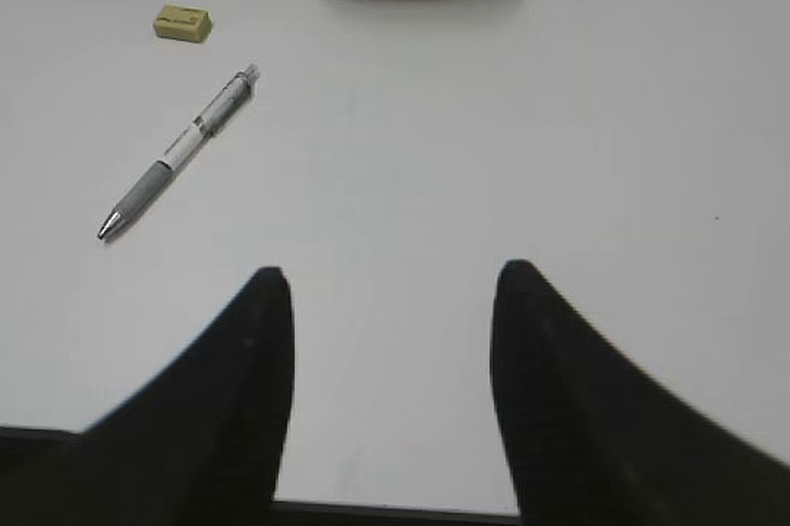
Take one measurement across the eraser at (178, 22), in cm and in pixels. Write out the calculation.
True size ≈ 3.6 cm
Endpoints: (156, 19), (209, 27)
Apparent size = √((209 − 156)² + (27 − 19)²) = 54 px
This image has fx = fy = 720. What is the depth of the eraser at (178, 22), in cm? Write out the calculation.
Depth = focal length × true size ÷ apparent size = 720 × 3.6 ÷ 54 = 48.0 cm
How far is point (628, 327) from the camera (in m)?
0.36
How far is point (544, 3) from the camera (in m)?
0.51
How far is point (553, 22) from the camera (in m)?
0.50
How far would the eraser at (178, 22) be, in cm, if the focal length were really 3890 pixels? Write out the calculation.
Depth = focal length × true size ÷ apparent size = 3890 × 3.6 ÷ 54 = 259.3 cm
